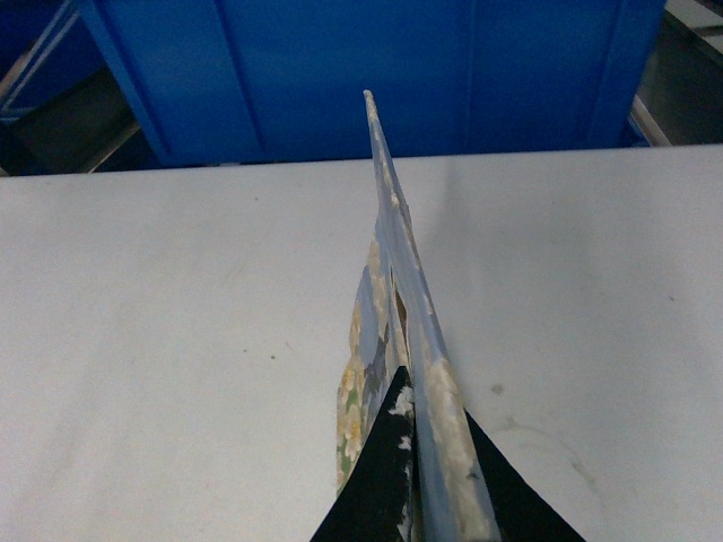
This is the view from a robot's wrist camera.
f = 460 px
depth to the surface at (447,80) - 14.0 inches.
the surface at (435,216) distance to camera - 11.8 inches.
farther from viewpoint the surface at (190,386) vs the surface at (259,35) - The surface at (259,35).
